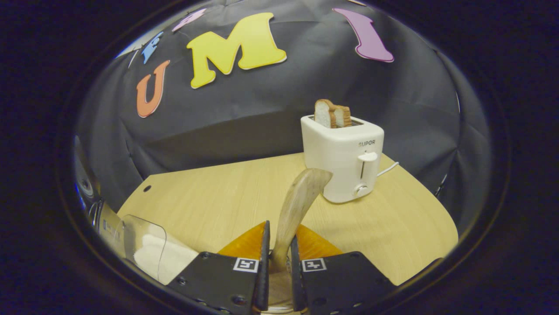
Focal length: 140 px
[request] camera distance: the wooden spoon located at <301, 197> less than pixel <380, 216>?
[reply] Yes
[request] Is it the white toaster located at <343, 157> or pixel <268, 65> that's closer to the camera?
[reply] white toaster located at <343, 157>
[request] Does pixel <303, 64> or pixel <367, 180> sit farther from the camera?
[reply] pixel <303, 64>
